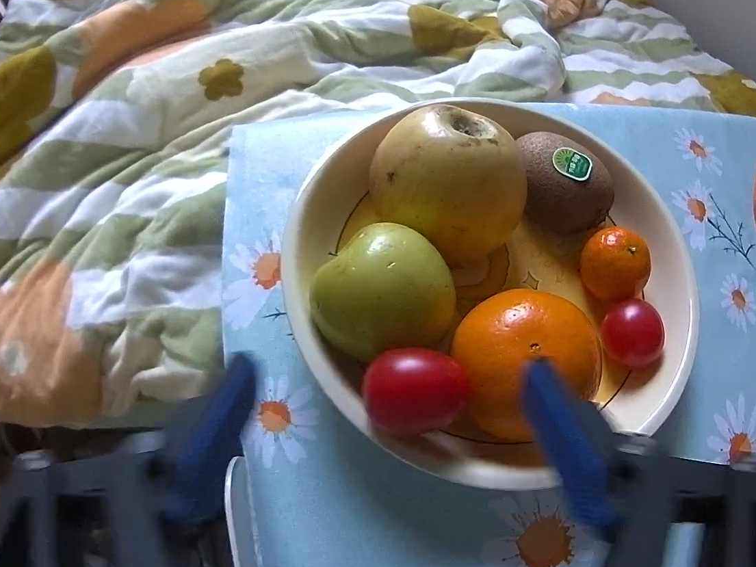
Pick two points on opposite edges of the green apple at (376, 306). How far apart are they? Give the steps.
True size ≈ 5.1 cm
Endpoints: (334, 346), (436, 251)
Size in the image = √((436 - 334)² + (346 - 251)²) = 139 px
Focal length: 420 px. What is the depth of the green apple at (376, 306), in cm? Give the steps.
Distance from the camera = focal length × true size / size in the image = 420 × 5.1 / 139 = 15.4 cm
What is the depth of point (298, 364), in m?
0.18
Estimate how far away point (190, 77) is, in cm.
50.7
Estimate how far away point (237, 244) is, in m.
0.21
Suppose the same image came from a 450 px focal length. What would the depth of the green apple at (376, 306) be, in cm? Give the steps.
Distance from the camera = focal length × true size / size in the image = 450 × 5.1 / 139 = 16.5 cm
